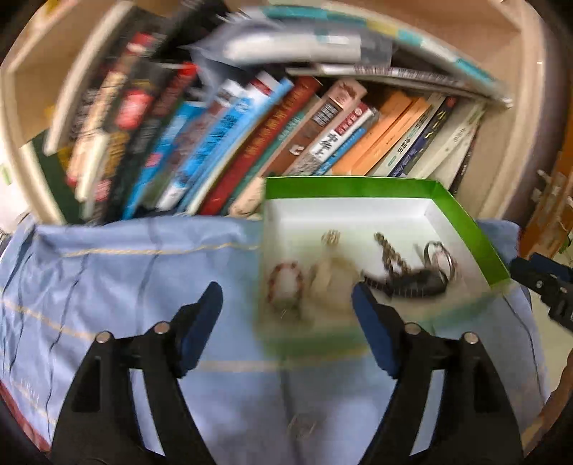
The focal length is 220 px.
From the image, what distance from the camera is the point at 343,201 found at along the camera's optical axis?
0.308m

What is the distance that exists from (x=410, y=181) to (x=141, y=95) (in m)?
0.356

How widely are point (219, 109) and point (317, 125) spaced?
118 millimetres

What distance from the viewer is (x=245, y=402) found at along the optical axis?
0.481 feet

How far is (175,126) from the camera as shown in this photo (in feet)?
0.663

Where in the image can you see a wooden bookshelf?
(22, 118)

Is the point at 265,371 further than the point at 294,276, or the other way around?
the point at 294,276

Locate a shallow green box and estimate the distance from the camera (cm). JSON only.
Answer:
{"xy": [462, 211], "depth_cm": 23.6}

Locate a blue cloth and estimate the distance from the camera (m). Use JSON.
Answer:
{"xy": [125, 286], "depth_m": 0.231}

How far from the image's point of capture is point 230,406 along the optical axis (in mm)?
142

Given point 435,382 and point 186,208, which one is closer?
point 435,382

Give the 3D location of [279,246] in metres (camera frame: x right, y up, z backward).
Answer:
(-0.010, -0.025, -0.291)

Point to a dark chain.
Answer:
[392, 256]

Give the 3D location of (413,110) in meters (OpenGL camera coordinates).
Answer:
(0.164, 0.152, -0.222)

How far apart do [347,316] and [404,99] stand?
28.0cm

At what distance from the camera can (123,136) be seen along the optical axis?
6.63 inches

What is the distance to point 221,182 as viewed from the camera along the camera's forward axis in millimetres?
284

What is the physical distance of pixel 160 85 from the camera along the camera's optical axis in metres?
0.149

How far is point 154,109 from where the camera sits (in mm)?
177

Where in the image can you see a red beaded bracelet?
[285, 283]

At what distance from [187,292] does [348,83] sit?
0.306 m

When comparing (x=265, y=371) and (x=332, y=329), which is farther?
(x=332, y=329)
